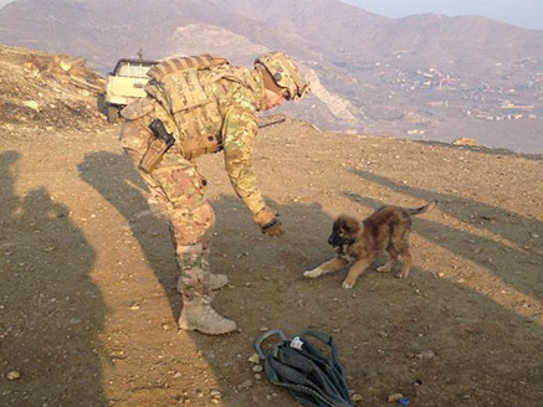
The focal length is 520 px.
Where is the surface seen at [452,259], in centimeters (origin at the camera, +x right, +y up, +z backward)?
(207, -64, -578)

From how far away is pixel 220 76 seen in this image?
13.8ft

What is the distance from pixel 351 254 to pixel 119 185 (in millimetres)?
4933

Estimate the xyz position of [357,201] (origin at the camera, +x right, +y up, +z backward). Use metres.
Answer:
(1.36, 0.03, -8.17)

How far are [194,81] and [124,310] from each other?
211cm

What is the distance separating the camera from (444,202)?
26.0 ft

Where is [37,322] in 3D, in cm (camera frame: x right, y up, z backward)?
(-196, -100, -455)

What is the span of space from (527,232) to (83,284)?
5359 millimetres

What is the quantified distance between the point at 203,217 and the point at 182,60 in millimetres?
1337

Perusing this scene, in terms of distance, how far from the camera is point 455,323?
171 inches

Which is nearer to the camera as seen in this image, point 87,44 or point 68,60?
point 68,60

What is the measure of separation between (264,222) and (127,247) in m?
2.63

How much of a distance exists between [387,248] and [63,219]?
4337 mm

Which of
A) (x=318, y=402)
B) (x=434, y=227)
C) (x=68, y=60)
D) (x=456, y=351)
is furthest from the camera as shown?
(x=68, y=60)

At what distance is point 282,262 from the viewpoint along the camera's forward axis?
5.77m

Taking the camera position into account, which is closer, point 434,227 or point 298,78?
point 298,78

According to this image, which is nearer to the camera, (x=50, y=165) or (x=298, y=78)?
(x=298, y=78)

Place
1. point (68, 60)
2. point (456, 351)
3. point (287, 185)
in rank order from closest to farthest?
point (456, 351), point (287, 185), point (68, 60)

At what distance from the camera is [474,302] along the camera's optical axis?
4.73m

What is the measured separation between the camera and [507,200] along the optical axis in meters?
7.98

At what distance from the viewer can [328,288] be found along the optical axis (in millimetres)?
5153

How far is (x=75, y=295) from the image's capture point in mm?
4990

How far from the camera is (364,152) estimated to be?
1184cm
